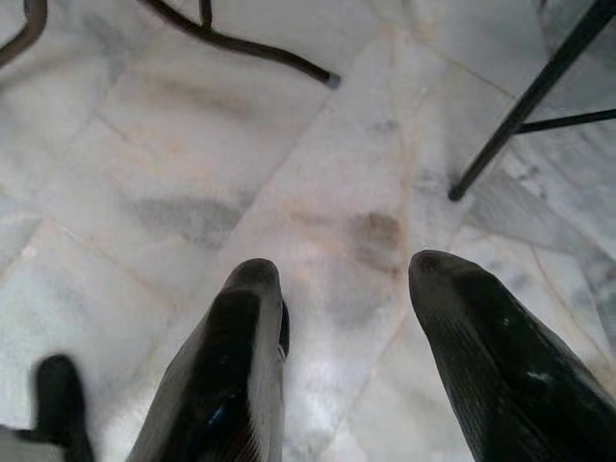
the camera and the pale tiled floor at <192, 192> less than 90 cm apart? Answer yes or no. yes
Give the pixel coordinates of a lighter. not in the image
